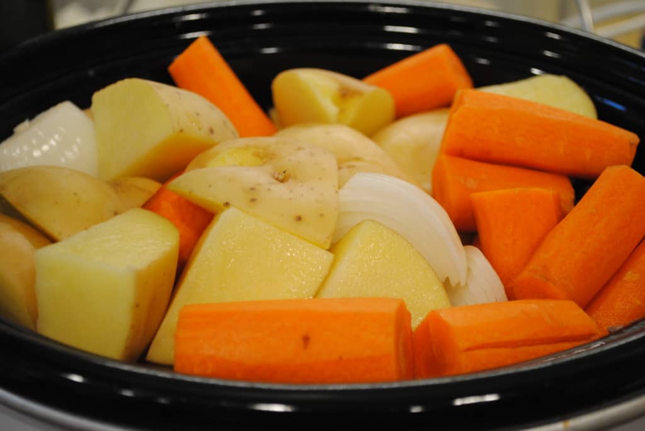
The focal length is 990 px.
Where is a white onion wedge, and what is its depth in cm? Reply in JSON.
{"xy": [404, 219], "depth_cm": 35.2}
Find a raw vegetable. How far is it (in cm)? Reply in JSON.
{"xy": [296, 340], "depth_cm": 29.1}
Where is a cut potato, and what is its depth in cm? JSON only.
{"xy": [242, 271], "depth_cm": 32.9}
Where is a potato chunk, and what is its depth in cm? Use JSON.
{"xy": [108, 284], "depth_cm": 30.4}
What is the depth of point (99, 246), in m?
0.316
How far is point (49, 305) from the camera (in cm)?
31.2
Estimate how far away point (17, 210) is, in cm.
34.4
